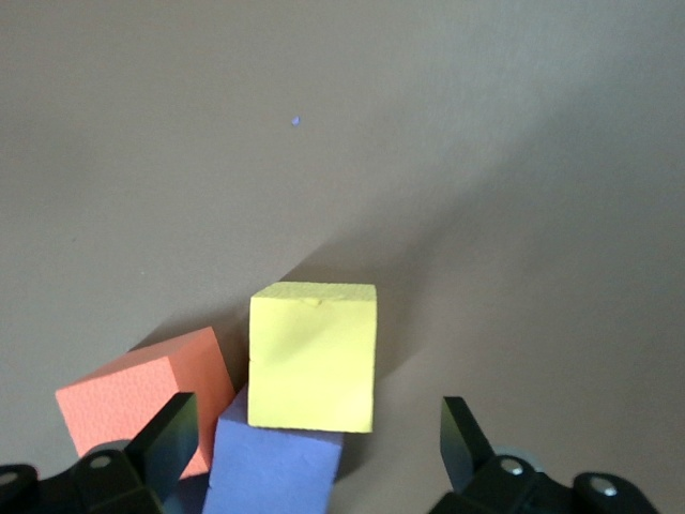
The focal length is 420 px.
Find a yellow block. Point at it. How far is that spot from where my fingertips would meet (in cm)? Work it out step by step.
Where the fingertips would meet: at (319, 418), depth ≈ 16.4 cm
Yellow block: at (313, 331), depth ≈ 19.0 cm
Forward = object depth - fingertip depth = 19.0 - 16.4 = 2.6 cm
Right of the fingertips ≈ -0.5 cm
Down from the fingertips ≈ -3.0 cm
Straight-line distance = √(forward² + right² + down²) = √(2.6² + (-0.5)² + (-3.0)²) = 4.0 cm
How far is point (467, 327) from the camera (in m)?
0.246
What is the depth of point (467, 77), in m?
0.235
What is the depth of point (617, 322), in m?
0.242
